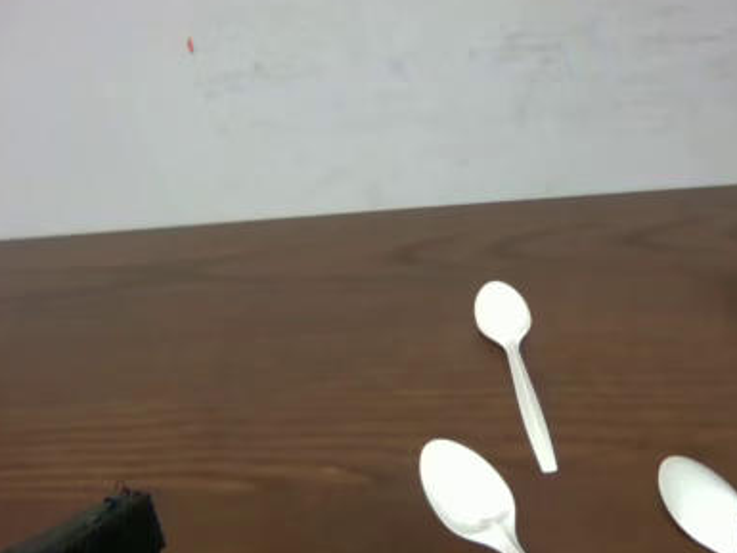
<question>Is the white plastic spoon located at (x=703, y=504) left or right of the gripper, and by how much? Reply in plain English.</question>
<answer>Just about 12.2 cm to the right.</answer>
<question>remaining gripper advance to the white plastic spoon located at (x=703, y=504)? Reply in plain English.</question>
<answer>Something like 14.7 cm.</answer>
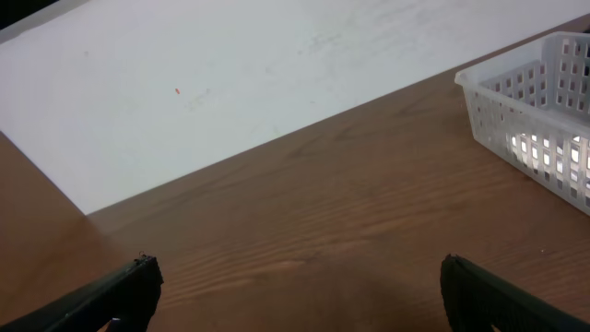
<question>Is the white basket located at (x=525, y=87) left or right of the gripper, and by how much? Reply in plain English.</question>
<answer>Just about 27.4 cm to the right.</answer>
<question>remaining gripper advance to the white basket? Reply in plain English.</question>
<answer>Something like 29.1 cm.</answer>
